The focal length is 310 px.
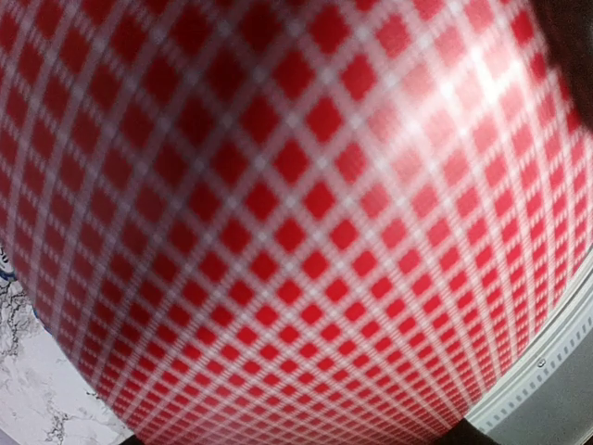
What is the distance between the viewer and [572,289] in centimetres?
21.4

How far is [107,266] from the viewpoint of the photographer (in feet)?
0.125

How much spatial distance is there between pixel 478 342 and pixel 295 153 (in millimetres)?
45

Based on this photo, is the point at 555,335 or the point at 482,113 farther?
the point at 555,335

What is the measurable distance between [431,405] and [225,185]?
0.055 m

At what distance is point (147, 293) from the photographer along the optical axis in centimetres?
4.0

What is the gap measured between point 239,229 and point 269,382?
0.027 meters

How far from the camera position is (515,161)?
0.113 feet

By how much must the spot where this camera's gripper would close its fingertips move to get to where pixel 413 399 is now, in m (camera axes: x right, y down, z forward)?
(0.020, -0.021, -0.043)

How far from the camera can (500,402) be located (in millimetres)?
248

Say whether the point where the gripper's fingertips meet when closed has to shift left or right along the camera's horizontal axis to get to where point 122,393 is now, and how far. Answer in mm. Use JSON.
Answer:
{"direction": "left", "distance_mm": 36}

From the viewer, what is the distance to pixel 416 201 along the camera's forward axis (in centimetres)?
3.6

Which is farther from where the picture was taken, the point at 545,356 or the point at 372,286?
the point at 545,356

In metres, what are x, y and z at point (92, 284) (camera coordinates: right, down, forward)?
(-0.032, 0.008, 0.039)

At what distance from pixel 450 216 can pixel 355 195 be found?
1.3 centimetres

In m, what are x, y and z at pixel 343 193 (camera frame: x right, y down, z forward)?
(0.005, -0.004, 0.035)

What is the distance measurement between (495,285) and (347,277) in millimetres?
25

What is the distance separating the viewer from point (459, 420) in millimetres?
57

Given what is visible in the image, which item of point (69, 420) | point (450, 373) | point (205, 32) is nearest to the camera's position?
point (205, 32)

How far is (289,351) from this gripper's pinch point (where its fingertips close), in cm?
6.0

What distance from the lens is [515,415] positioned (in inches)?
10.26

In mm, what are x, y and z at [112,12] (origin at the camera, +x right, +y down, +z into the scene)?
(-22, -25, 25)

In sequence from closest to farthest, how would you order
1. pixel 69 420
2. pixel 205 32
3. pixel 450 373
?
1. pixel 205 32
2. pixel 450 373
3. pixel 69 420

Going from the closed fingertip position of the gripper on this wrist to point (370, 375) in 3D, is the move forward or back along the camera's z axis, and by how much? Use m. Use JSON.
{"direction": "back", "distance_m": 0.046}

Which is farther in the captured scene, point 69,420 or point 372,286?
point 69,420

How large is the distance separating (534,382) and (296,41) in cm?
38.1

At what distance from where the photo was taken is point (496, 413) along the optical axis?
0.252 m
